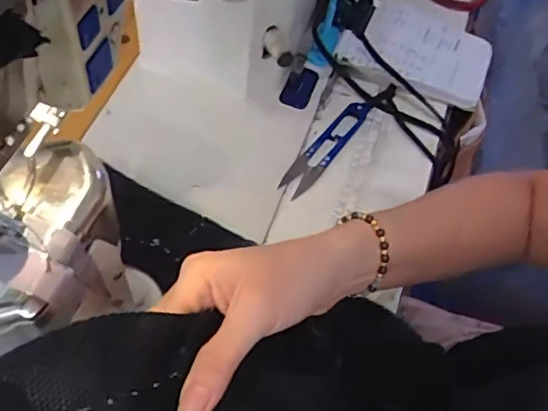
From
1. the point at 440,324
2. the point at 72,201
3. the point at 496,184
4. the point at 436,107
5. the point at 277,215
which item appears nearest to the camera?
the point at 72,201

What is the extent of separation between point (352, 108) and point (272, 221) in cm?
14.4

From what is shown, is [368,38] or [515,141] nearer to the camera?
[368,38]

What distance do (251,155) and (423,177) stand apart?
0.153 metres

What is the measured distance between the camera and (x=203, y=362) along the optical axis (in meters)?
0.260

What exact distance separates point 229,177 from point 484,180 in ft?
0.678

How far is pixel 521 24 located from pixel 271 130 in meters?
0.654

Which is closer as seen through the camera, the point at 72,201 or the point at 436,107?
the point at 72,201

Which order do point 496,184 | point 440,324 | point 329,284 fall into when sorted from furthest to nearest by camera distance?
point 440,324 > point 496,184 > point 329,284

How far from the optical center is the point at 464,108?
0.539 m

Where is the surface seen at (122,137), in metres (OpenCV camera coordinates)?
(-0.126, -0.056, 0.466)

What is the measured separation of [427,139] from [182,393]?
361 mm

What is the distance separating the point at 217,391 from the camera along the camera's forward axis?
0.848 feet

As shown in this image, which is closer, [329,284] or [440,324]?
[329,284]

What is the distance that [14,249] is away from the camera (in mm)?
237

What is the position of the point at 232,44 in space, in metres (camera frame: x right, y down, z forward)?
(-0.035, -0.136, 0.473)

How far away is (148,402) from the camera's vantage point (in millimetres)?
247

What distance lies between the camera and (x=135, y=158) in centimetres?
45.9

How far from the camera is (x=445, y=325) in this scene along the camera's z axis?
614mm

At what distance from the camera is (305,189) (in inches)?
18.94

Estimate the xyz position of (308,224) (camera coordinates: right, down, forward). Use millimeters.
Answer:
(29, 16, 475)

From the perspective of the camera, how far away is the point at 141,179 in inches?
17.99

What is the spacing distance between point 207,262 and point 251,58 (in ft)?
0.859
